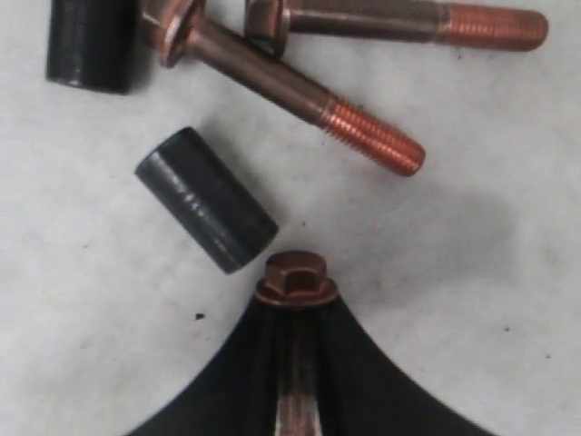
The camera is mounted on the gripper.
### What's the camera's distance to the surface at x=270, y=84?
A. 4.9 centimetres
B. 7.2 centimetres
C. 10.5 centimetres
C

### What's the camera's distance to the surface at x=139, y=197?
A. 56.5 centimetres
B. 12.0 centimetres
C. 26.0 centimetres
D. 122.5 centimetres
B

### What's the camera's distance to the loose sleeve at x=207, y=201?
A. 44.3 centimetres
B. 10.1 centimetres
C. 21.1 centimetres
B

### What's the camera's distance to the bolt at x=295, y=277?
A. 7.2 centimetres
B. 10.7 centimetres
B

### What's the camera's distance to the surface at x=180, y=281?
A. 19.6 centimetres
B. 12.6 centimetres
B

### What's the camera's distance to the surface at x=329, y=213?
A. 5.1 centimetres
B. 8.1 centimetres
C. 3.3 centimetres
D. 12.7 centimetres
D

